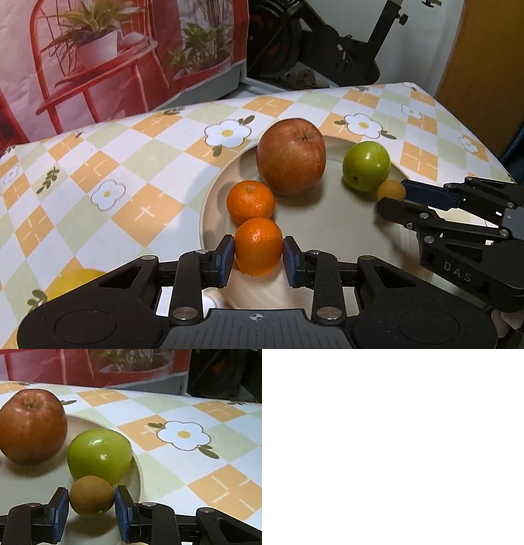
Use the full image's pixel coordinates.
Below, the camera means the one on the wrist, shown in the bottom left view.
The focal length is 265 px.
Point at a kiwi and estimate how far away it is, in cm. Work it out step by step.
Pixel: (92, 496)
Edge pixels: (91, 475), (91, 514)
Size in the image = 514 - 475 = 39 px
Actual size ≈ 2.3 cm
Depth = focal length · actual size / size in the image = 265 · 2.3 / 39 = 15.6 cm
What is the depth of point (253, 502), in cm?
17.7
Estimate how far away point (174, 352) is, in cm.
108.7
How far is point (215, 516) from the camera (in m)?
0.09
